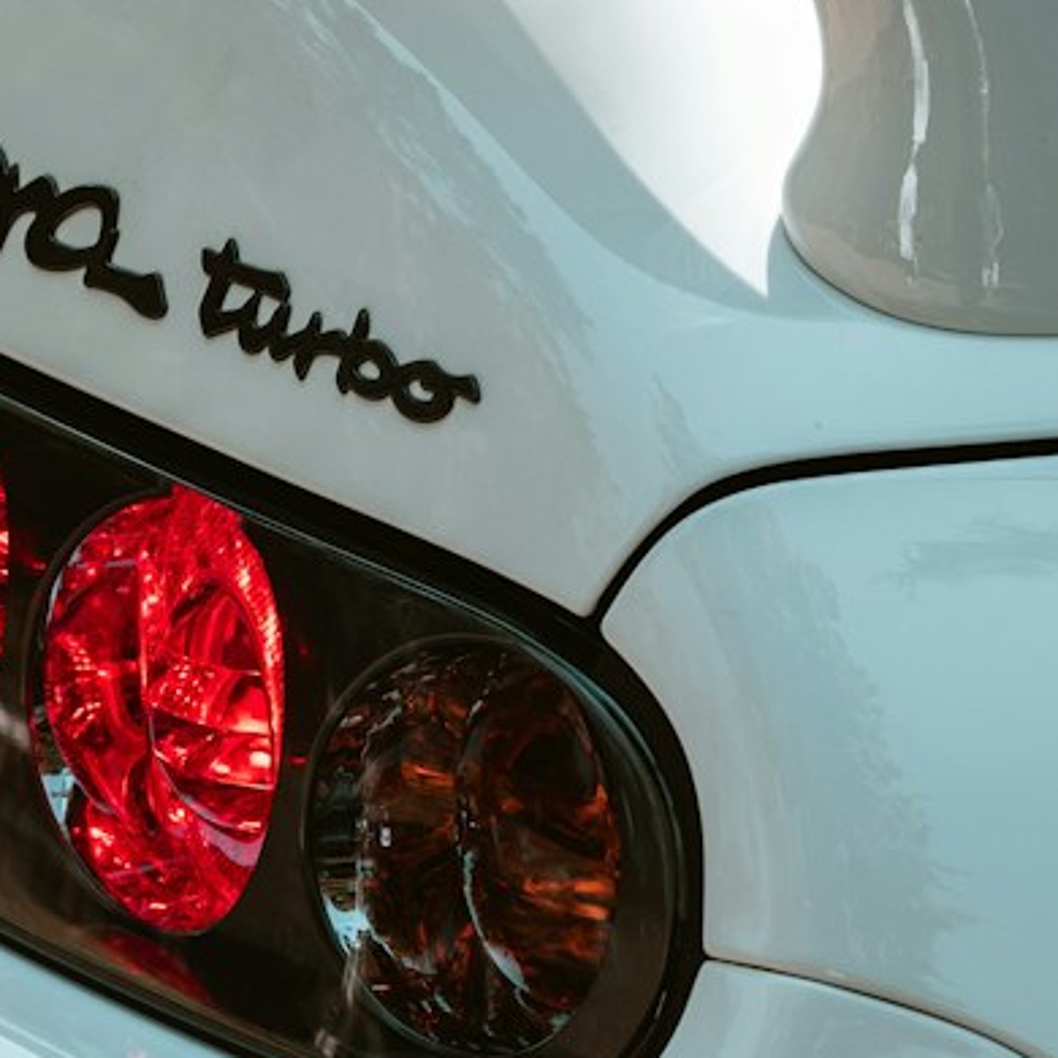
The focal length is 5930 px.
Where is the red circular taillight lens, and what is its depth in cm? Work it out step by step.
Location: (164, 706)
Opposite edges: (158, 495), (166, 929)
Span in the image = √((166 − 158)² + (929 − 495)²) = 434 px
Real span ≈ 11.0 cm
Distance from the camera = focal length × real span / span in the image = 5930 × 11.0 / 434 = 150.3 cm
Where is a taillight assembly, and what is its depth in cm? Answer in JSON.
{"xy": [136, 712], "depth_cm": 150.5}
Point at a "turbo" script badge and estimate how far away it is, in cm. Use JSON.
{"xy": [93, 242], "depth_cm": 151.3}
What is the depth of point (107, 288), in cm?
150.8
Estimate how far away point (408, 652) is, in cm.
145.4
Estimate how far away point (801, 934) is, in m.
1.382
